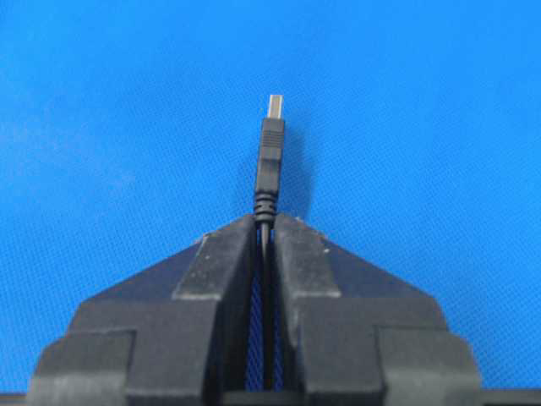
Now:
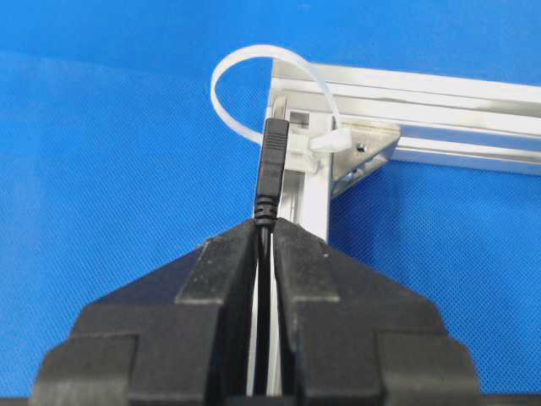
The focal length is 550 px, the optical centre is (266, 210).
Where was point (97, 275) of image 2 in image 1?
[446, 91]
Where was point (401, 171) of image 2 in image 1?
out of view
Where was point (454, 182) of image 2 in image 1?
out of view
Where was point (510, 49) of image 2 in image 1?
out of view
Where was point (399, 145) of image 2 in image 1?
out of view
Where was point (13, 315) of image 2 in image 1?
[356, 114]
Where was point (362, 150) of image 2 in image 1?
out of view
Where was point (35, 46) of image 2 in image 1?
out of view
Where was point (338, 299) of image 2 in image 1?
on the gripper
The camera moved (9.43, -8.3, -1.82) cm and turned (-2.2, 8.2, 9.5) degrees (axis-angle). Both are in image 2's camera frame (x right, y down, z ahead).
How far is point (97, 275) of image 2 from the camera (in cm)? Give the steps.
In image 1: (446, 91)
Lens distortion: small
With the camera's turn undone = (446, 91) rotated by (2.2, -8.2, -9.5) degrees = (341, 52)
Disparity in x = 341 − 97 = 244 px
Pixels from centre = 341 − 266 = 75 px
Depth = (focal length × move right − pixels from centre × move ahead) / disparity = (550 × 9.43 − 75 × (-1.82)) / 244 = (5186.5 − (-136.5)) / 244 = 5323 / 244 = 21.8 cm
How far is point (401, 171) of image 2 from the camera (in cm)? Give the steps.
In image 1: out of view, so can't triangulate
Estimated depth ≈ 24.5 cm
